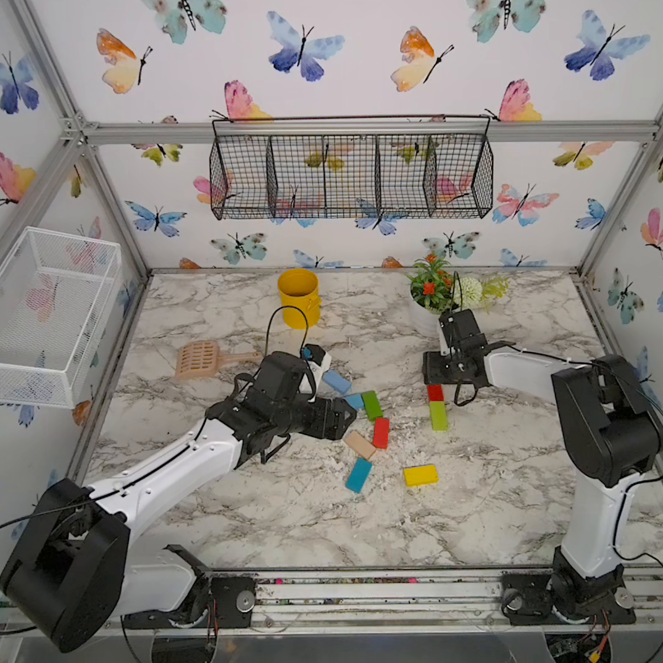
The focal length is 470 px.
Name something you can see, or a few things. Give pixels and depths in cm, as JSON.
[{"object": "teal block", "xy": [358, 476], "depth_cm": 89.0}, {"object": "lime green block", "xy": [438, 408], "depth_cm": 97.6}, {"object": "yellow block", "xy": [414, 476], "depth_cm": 88.3}, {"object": "natural wood block", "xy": [362, 446], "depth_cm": 92.4}, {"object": "pink plastic scoop", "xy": [196, 359], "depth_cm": 103.7}, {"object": "dark green block", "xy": [373, 410], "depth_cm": 97.6}]
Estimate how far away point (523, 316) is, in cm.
114.2
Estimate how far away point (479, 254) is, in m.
1.24
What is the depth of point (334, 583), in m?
0.78
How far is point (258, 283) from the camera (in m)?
1.22
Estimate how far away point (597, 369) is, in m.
0.58
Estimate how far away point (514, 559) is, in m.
0.80
